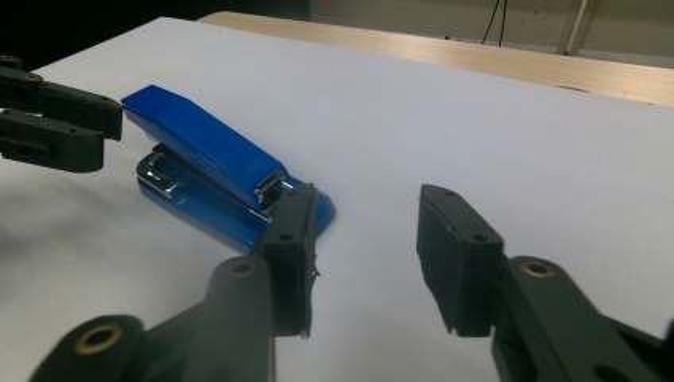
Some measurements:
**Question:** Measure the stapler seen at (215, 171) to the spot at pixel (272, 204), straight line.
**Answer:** 0.033 metres

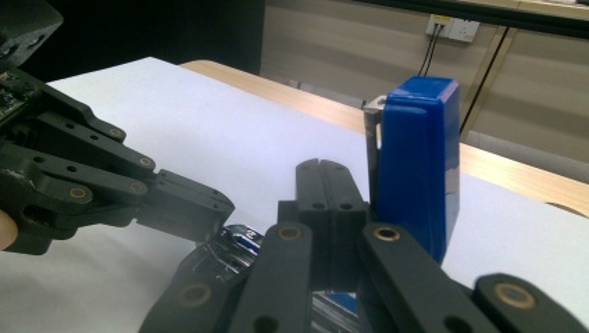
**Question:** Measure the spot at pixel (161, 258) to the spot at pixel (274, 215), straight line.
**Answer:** 0.077 metres

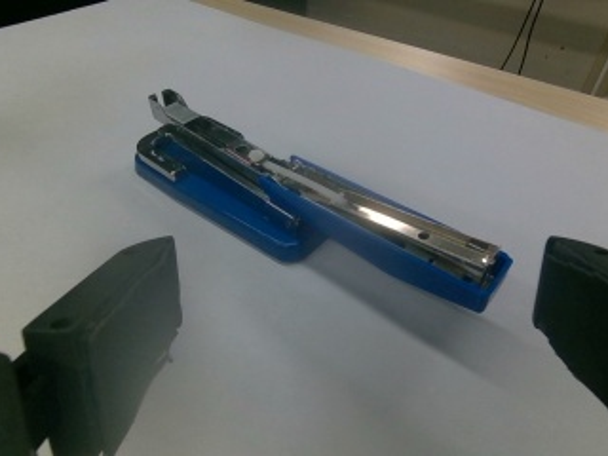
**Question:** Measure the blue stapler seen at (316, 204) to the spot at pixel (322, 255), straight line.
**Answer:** 0.033 metres

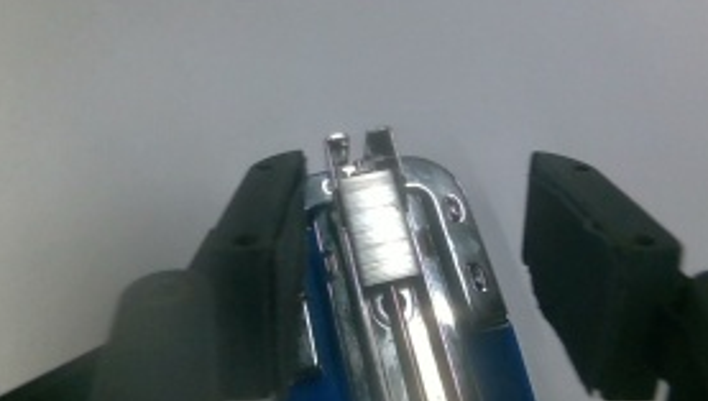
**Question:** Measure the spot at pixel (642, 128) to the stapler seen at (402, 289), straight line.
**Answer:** 0.099 metres

